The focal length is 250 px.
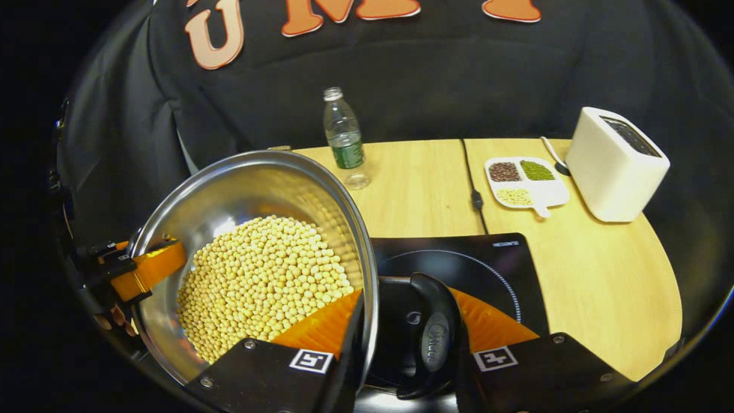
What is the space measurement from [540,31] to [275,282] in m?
0.76

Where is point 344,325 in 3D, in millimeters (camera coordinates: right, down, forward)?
(-13, 63, 99)

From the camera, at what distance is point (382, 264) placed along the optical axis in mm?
282

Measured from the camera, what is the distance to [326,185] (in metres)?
0.16

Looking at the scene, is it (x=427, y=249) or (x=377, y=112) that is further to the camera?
(x=377, y=112)

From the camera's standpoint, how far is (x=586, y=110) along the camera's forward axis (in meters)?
0.27

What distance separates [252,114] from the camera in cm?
64.6

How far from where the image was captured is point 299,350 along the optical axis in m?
0.07

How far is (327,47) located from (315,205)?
526 mm

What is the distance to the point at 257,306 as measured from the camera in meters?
0.17

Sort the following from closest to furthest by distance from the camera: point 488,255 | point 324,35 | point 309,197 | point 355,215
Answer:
1. point 355,215
2. point 309,197
3. point 488,255
4. point 324,35

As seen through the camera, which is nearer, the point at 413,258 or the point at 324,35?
the point at 413,258

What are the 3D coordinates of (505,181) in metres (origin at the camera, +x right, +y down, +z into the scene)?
(0.250, -0.048, 0.383)

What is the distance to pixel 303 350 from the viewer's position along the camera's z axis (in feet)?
0.24

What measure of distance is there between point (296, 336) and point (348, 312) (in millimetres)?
34

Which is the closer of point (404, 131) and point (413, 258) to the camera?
point (413, 258)

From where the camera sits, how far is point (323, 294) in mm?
175

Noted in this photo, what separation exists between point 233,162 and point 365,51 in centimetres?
48.0

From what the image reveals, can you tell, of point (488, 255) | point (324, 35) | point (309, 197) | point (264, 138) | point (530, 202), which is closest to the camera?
point (309, 197)

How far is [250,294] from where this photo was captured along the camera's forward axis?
18.0 centimetres

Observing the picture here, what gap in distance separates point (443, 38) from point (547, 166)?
41.6 centimetres

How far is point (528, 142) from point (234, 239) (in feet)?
2.10

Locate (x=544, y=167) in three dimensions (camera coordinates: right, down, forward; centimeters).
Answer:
(35.8, -8.3, 38.3)
